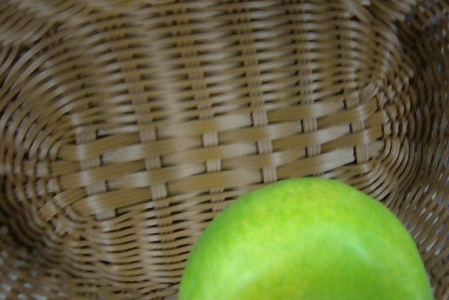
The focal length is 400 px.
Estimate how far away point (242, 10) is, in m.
0.229
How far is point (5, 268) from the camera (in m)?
0.225
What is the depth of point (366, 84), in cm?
25.4
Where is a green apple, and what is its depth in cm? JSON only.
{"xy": [306, 280], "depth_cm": 11.1}
